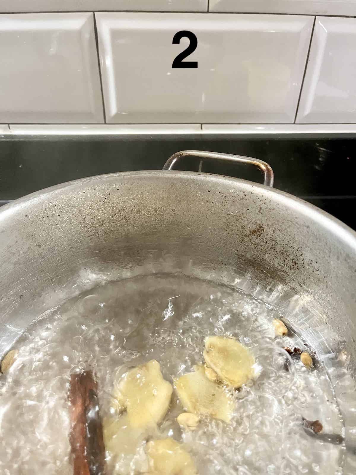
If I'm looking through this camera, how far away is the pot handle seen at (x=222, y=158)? 422 mm
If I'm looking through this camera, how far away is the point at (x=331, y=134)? 504 mm
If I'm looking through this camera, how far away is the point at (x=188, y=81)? 472 mm
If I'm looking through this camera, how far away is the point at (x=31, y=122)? 490 mm
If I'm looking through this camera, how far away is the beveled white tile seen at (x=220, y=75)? 471 mm
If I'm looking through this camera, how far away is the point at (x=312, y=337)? 430 mm
